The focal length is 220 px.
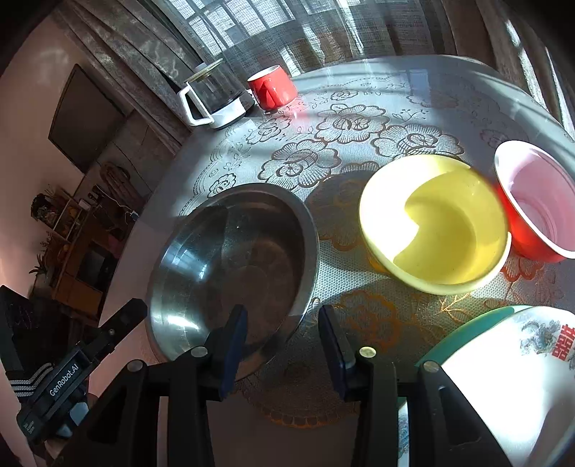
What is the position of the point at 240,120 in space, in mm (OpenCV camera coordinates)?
(-104, -318, 465)

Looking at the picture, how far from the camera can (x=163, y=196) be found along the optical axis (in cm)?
43.8

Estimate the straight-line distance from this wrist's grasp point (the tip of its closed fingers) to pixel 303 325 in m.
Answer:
0.046

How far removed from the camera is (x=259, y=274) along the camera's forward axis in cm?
20.9

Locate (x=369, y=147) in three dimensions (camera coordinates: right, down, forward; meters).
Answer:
(0.105, -0.125, 0.232)

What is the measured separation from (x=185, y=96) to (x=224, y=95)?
4.11 inches

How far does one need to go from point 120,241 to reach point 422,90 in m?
2.529

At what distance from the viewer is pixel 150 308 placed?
180 mm

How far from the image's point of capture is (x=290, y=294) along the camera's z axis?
0.184 m

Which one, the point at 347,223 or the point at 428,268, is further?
the point at 347,223

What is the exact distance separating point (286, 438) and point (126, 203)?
81.24 inches

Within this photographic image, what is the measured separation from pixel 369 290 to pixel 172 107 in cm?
102.5

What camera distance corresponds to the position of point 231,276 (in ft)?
0.733

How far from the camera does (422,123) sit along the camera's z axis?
0.215 metres

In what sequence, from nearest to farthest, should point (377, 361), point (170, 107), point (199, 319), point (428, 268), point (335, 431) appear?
point (377, 361) < point (335, 431) < point (428, 268) < point (199, 319) < point (170, 107)

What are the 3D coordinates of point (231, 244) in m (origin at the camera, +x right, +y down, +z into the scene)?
(-0.054, -0.007, 0.225)

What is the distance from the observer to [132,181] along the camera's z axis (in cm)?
141.4

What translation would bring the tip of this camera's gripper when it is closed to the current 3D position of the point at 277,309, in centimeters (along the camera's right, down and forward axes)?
(-0.5, 1.3, 5.4)

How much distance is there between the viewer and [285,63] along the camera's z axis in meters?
0.658

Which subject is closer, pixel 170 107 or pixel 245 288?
pixel 245 288

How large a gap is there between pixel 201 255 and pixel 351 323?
6.41 inches

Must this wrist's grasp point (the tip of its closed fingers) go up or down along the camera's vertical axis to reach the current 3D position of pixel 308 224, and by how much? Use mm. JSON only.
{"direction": "up", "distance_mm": 54}

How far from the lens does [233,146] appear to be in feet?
1.288

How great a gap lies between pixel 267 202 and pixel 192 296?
124 millimetres

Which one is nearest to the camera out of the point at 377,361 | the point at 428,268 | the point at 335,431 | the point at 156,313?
the point at 377,361

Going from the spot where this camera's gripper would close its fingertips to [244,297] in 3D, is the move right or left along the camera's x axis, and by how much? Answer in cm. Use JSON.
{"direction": "left", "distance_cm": 3.7}

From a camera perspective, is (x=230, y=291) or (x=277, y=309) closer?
(x=277, y=309)
